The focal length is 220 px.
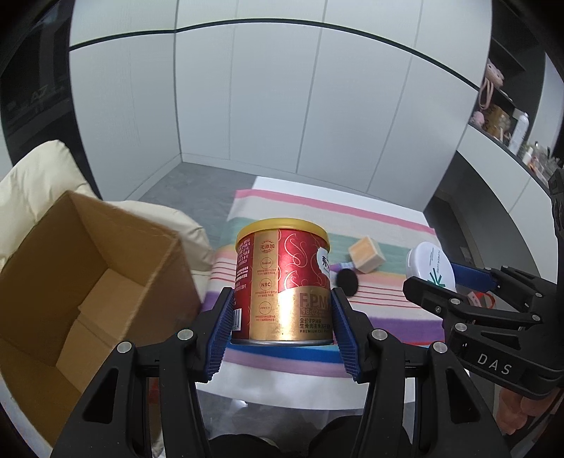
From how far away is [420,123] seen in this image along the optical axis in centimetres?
86.9

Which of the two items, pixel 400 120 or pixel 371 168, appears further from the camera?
pixel 371 168

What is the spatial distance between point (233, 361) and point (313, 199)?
427mm

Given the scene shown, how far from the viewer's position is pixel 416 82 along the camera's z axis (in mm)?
717

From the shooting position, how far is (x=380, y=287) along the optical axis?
0.39 metres

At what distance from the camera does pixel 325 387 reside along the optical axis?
261 mm

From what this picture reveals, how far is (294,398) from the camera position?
0.25 m

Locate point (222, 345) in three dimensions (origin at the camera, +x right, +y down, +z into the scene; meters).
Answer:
(-0.025, 0.047, 0.084)

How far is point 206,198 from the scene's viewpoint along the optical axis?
4.025ft

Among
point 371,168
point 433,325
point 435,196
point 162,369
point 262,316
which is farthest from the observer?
point 435,196

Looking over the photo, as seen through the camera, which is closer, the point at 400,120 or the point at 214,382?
the point at 214,382

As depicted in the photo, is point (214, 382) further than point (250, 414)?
No

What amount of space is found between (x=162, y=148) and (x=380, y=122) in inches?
53.64

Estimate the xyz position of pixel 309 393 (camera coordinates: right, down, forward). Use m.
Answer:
(0.043, 0.227, 0.254)

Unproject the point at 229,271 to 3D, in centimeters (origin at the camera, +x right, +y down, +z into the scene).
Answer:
(-9.2, 6.2, 38.2)

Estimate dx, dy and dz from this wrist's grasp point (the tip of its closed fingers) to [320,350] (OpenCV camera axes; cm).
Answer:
(6.3, 14.1, 17.1)

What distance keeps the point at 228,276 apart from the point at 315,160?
1.06 meters

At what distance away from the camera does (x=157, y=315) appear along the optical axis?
7.48 inches

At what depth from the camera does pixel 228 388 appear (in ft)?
0.81

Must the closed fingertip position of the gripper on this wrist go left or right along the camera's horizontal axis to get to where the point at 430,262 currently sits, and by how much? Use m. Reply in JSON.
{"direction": "right", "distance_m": 0.121}

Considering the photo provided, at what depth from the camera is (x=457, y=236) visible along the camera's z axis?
1.27 metres

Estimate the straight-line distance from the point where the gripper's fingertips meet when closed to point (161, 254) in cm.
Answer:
20.3

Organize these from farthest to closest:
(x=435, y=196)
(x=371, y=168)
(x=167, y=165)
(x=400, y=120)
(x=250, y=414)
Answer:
1. (x=435, y=196)
2. (x=167, y=165)
3. (x=371, y=168)
4. (x=400, y=120)
5. (x=250, y=414)

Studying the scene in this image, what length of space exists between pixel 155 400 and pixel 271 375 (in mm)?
176

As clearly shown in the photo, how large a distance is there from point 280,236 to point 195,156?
5.213ft

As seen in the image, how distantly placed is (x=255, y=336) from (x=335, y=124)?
3.957ft

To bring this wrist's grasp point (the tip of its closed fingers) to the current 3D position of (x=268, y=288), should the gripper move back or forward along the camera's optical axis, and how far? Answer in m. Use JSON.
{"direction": "back", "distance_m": 0.034}
